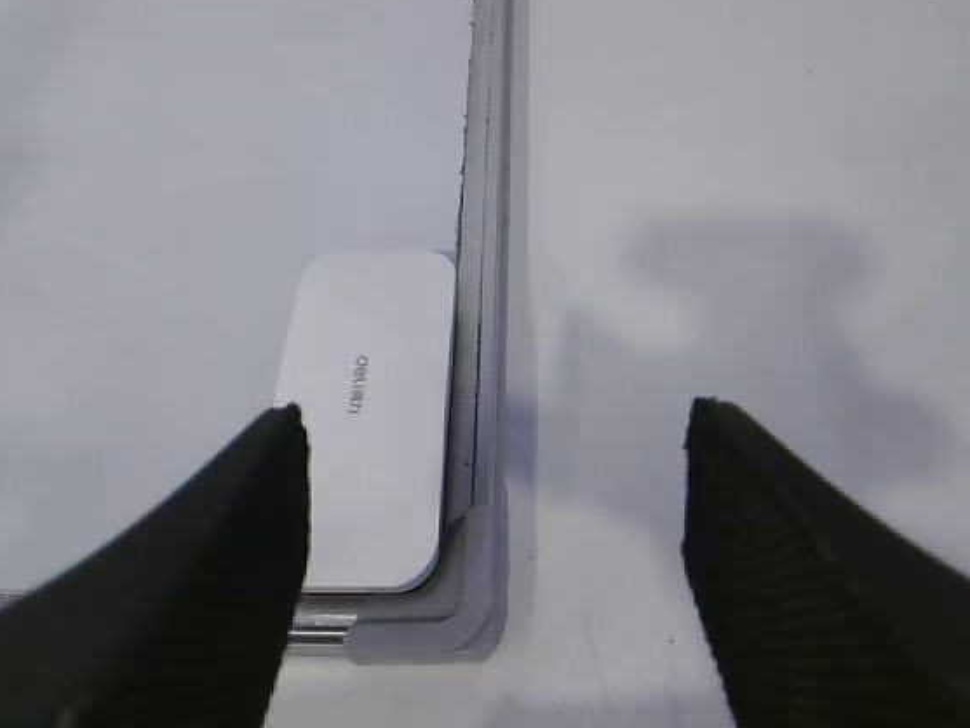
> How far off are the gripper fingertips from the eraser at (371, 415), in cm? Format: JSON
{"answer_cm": 18.7}
